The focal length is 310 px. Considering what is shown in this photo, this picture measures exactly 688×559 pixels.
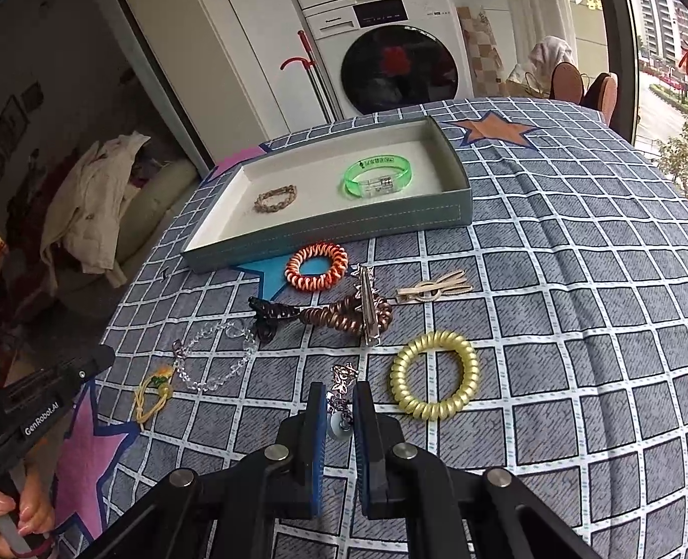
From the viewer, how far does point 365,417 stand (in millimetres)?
85

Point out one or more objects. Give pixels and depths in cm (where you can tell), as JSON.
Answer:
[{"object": "copper coil tie", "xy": [346, 318]}, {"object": "yellow coil hair tie", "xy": [435, 375]}, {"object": "braided bracelet", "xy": [275, 198]}, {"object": "checked tablecloth", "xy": [572, 323], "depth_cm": 16.0}, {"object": "beige hair clip", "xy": [434, 289], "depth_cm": 21.1}, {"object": "orange coil tie", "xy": [316, 266]}]

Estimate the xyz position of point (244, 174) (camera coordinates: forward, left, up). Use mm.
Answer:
(443, 151, 165)

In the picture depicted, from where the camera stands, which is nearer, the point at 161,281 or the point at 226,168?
the point at 161,281

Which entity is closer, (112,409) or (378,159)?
(112,409)

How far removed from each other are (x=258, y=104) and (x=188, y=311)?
104.4 cm

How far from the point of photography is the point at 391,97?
1165 millimetres

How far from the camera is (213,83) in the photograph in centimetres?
89.4

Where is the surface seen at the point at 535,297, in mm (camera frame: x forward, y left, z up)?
(183, -131, -9)

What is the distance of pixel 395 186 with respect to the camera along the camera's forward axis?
0.304 meters

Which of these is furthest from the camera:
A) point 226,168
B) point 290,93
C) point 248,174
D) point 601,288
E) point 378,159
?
point 290,93

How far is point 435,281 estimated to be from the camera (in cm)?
21.9

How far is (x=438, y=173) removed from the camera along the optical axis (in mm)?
314

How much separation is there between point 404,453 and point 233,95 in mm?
1207

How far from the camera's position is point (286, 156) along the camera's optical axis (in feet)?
1.398

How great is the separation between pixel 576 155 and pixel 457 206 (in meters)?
0.227

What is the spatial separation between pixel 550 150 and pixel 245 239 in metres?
0.376

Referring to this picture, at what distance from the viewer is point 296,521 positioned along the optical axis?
129 millimetres
